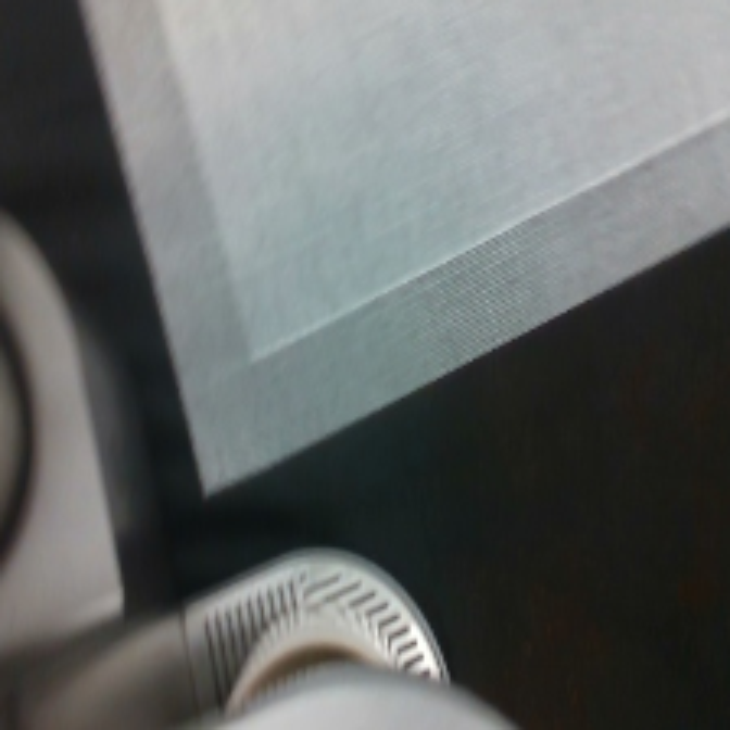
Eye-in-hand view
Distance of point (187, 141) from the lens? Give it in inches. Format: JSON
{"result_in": 18.4}
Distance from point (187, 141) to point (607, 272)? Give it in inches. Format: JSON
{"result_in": 10.0}
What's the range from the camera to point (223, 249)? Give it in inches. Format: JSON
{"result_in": 18.3}
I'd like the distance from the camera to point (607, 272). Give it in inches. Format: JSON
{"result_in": 18.8}
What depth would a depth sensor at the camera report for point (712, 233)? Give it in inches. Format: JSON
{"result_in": 19.1}
